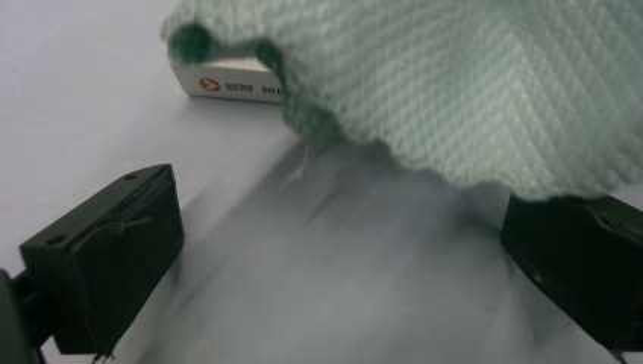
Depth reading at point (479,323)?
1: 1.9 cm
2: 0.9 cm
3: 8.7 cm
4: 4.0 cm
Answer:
3
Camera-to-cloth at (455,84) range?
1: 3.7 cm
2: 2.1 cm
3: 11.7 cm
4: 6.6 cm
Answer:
4
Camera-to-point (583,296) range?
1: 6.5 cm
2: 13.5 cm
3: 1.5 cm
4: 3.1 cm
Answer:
1
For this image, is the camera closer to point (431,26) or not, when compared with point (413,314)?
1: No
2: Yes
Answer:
2
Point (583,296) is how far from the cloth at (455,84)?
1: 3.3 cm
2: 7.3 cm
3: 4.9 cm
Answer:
3
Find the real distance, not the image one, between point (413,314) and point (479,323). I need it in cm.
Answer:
1.8 cm
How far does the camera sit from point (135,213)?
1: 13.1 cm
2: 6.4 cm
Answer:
2
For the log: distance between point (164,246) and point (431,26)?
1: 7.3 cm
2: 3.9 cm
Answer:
1
